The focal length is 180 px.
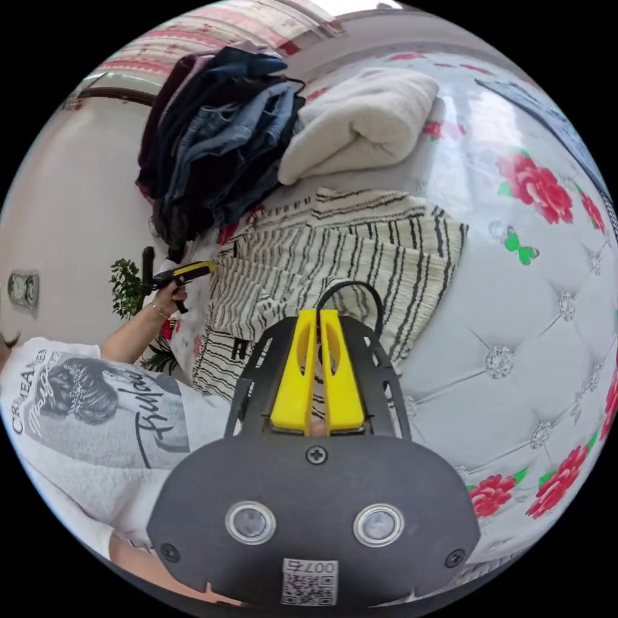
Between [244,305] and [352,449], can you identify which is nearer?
[352,449]

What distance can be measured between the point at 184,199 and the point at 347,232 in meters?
0.518

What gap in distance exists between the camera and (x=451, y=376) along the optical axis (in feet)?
0.530

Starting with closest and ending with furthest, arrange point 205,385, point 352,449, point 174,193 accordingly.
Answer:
point 352,449 < point 174,193 < point 205,385

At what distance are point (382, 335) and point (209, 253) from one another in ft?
2.503

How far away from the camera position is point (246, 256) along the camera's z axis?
0.439 meters

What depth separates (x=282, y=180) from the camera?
345 millimetres

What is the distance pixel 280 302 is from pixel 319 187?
0.878 ft

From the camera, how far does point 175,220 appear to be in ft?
1.992

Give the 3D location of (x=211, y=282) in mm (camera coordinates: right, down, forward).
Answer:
(-345, -108, 582)

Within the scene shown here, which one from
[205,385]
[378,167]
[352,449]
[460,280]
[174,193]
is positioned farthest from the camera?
[205,385]

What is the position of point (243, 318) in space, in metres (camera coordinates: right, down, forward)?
(-0.137, 0.010, 0.366)

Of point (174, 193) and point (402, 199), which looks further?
point (174, 193)

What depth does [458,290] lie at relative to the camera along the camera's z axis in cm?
17.1

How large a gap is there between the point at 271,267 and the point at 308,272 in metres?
0.099

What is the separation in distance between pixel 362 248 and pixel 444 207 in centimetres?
14.0

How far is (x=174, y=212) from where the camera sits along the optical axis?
0.570m

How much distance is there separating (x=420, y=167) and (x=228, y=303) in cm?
50.1

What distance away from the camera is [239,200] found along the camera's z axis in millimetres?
484

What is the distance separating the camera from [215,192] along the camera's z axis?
1.358 ft

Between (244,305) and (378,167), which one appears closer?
(378,167)

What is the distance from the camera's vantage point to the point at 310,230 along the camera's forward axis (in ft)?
1.020

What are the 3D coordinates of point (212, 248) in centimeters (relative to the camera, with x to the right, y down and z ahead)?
(-41.2, -27.8, 67.8)
